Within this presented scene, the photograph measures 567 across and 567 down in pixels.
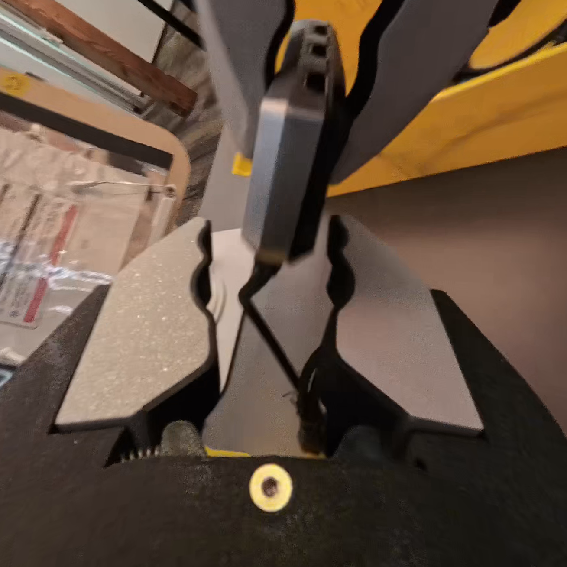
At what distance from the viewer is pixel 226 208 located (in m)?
0.546

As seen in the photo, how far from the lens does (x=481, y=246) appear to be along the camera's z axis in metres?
0.259

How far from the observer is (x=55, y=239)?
32.6 centimetres

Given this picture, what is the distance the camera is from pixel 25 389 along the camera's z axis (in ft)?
0.222

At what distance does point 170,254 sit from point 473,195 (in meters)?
0.256

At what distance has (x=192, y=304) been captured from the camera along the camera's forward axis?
0.087m

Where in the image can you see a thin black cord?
[271, 335]

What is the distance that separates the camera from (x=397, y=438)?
0.069 metres

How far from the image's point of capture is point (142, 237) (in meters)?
0.352

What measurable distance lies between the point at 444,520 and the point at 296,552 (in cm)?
2.0

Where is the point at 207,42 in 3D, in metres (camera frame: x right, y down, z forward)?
(-0.020, -0.064, 0.084)

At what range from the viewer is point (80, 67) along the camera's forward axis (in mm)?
3760

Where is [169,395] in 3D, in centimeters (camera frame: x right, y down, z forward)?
(-2.2, 2.0, 6.8)

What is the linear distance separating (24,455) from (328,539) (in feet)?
0.160

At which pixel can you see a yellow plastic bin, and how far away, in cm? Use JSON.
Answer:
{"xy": [526, 97], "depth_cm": 18.6}

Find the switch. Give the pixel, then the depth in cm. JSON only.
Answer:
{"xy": [285, 169], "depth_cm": 7.5}

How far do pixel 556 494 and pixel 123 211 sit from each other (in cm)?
37.2
